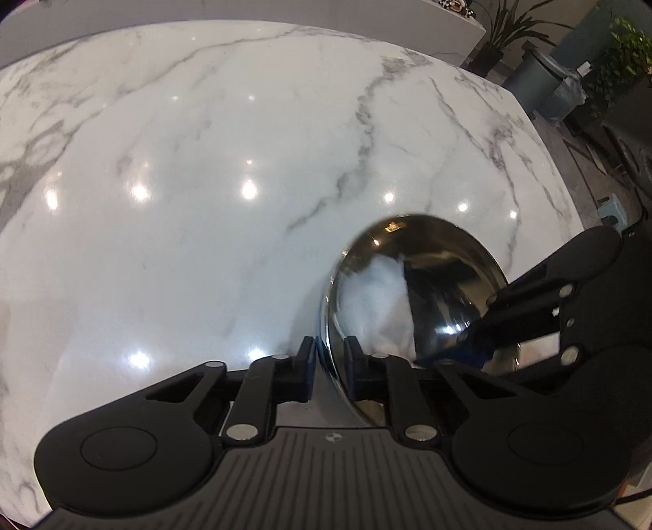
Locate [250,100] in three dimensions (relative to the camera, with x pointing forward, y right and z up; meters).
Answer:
(0.240, -0.074, 0.158)

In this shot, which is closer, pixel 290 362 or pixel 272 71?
pixel 290 362

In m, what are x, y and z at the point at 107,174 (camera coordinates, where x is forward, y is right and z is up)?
(0.178, -0.172, 0.076)

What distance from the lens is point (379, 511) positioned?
1.53 inches

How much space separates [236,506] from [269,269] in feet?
0.540

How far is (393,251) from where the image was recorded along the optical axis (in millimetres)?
203

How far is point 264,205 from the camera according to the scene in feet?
0.687

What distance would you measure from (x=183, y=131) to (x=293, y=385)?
219 mm

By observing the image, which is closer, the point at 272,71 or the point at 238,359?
the point at 238,359

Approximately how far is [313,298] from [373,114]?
20.5 cm

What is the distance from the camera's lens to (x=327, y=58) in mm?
299

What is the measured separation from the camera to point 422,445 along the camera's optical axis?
5.6cm

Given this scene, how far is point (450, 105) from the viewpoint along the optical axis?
0.340 m

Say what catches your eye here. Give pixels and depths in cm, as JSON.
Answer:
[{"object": "shiny steel bowl", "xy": [432, 260], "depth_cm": 20.7}, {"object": "white marble counter", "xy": [203, 184], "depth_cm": 20.1}, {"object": "grey bin", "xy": [542, 77], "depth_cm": 108.3}, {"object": "cloth", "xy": [374, 302], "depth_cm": 19.8}]

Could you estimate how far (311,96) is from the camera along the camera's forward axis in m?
0.265

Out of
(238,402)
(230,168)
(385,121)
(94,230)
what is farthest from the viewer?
(385,121)

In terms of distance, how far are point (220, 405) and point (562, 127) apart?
267.8 cm

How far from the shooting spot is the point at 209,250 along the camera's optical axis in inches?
7.37
